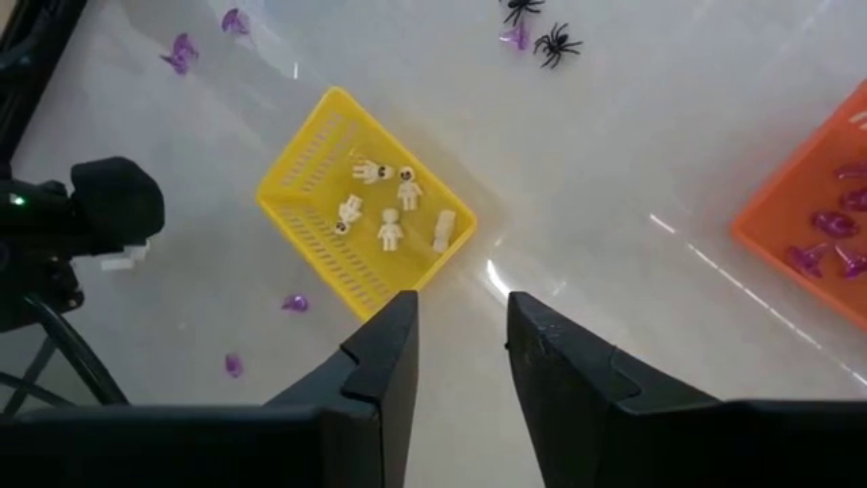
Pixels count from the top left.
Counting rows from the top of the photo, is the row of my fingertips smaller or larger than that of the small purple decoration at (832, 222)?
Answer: larger
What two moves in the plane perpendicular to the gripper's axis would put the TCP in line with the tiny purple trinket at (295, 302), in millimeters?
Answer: 135 mm left, 140 mm down
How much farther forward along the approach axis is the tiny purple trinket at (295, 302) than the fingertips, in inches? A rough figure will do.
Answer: 10 in
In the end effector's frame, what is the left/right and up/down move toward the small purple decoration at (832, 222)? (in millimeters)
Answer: 239 mm right, 29 mm down
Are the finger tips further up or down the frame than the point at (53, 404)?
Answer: up
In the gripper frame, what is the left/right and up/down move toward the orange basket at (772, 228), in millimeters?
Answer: 210 mm right, 36 mm down
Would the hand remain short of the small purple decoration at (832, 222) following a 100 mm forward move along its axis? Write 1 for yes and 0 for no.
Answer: 1
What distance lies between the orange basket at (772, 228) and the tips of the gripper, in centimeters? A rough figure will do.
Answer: 27 cm
